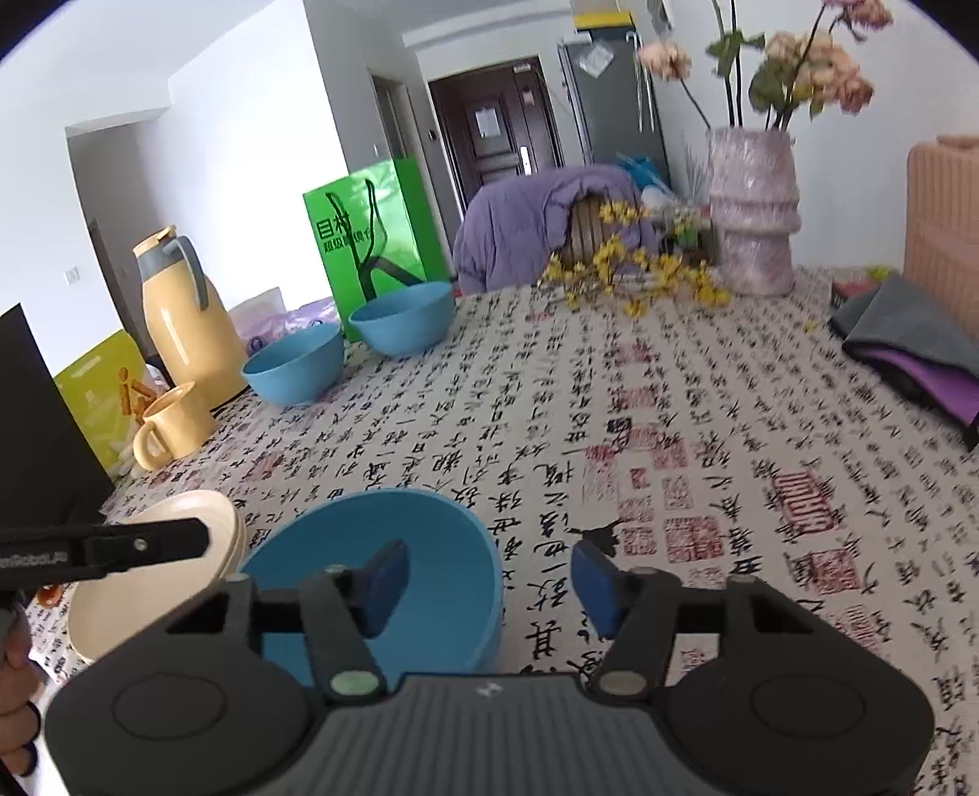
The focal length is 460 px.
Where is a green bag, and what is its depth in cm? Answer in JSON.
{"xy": [372, 219], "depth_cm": 60.8}
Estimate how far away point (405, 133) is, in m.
3.44
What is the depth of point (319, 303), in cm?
78.0
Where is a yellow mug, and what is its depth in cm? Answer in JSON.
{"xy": [178, 424], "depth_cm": 51.6}
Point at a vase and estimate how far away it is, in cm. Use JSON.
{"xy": [752, 164], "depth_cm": 42.9}
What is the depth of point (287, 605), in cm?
8.1
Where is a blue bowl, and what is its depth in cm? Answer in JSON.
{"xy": [405, 321], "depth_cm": 54.5}
